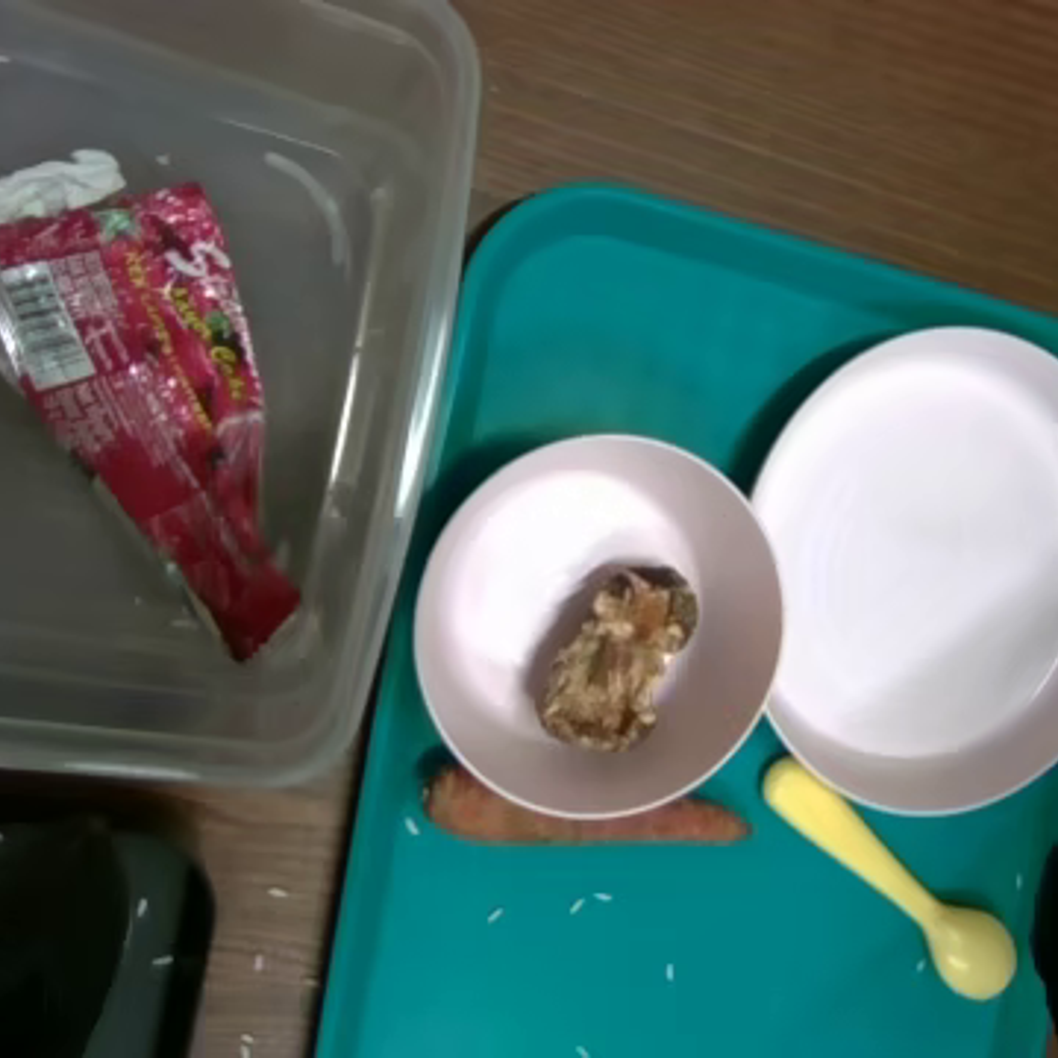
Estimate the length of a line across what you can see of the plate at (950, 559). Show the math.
Actual size ~ 18.7 cm
Opposite edges: (937, 330), (971, 808)
Size in the image = sqrt((971 - 937)**2 + (808 - 330)**2) = 479 px
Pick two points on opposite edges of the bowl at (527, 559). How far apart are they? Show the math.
Actual size ~ 11.9 cm
Opposite edges: (596, 436), (596, 818)
Size in the image = 818 - 436 = 382 px
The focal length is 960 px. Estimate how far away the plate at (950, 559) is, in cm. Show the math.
Depth = focal length * actual size / size in the image = 960 * 18.7 / 479 = 37.5 cm
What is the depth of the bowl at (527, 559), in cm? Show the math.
Depth = focal length * actual size / size in the image = 960 * 11.9 / 382 = 29.9 cm
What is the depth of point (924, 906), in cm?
38.9
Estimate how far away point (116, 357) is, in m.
0.272
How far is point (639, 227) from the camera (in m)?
0.331
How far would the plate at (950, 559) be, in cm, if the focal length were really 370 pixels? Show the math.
Depth = focal length * actual size / size in the image = 370 * 18.7 / 479 = 14.4 cm
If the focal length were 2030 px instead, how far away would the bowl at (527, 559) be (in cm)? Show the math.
Depth = focal length * actual size / size in the image = 2030 * 11.9 / 382 = 63.2 cm
